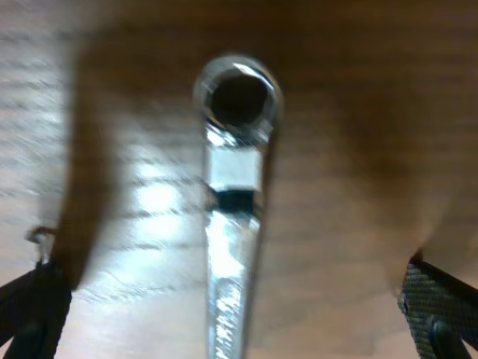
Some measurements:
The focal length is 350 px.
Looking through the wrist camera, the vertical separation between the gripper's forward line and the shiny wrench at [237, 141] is 45 mm up.
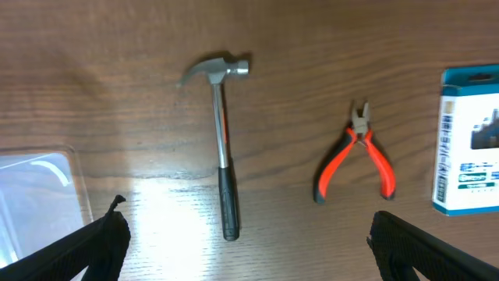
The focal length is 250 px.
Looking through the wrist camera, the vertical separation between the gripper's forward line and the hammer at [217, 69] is 34 mm up.
